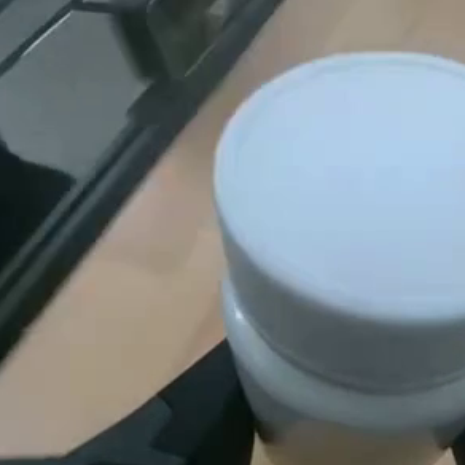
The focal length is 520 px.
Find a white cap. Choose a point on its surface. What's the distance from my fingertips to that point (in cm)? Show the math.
Where the fingertips would meet: pixel (348, 361), depth ≈ 10.9 cm
White cap: pixel (400, 188), depth ≈ 5.1 cm
Ahead = object depth − fingertip depth = 5.1 − 10.9 = -5.8 cm
Right of the fingertips ≈ -0.1 cm
Down from the fingertips ≈ -2.7 cm
Distance = √(ahead² + right² + down²) = √((-5.8)² + (-0.1)² + (-2.7)²) = 6.4 cm
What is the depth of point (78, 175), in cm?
25.9
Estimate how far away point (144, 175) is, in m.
0.260
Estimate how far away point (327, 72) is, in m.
0.060
